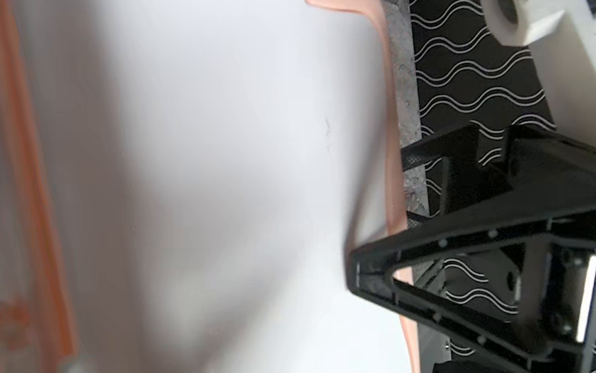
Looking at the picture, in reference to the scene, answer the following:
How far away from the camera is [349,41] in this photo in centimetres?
15.4

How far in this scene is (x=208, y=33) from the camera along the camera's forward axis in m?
0.099

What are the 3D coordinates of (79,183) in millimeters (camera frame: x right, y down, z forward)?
(-45, -1, 89)

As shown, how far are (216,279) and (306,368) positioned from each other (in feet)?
0.158

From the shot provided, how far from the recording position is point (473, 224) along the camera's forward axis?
15.3 cm

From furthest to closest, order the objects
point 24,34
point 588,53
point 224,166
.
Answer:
point 588,53, point 224,166, point 24,34

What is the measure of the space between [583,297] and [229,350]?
117mm

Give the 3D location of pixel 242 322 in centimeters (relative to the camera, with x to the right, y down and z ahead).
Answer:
(-1.4, 3.2, 11.2)

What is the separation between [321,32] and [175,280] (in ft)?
0.273

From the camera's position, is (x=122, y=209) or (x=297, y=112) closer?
(x=122, y=209)

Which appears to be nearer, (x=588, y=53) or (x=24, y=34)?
(x=24, y=34)

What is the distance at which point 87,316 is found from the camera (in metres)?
0.094

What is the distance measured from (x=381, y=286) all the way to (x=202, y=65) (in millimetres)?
103

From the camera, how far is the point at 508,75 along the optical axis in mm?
635

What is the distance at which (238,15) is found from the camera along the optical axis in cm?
10.6

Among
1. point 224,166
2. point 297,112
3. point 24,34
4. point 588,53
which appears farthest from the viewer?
point 588,53

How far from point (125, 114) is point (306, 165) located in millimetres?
60

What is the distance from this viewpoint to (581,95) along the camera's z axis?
17.0cm

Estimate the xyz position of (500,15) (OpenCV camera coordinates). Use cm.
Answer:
(7.5, -6.0, 16.8)

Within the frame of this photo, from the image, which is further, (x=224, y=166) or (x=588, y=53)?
(x=588, y=53)

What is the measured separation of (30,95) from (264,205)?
5.8 cm

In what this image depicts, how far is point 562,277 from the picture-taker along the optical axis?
154mm

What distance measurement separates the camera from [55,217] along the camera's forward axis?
0.300ft
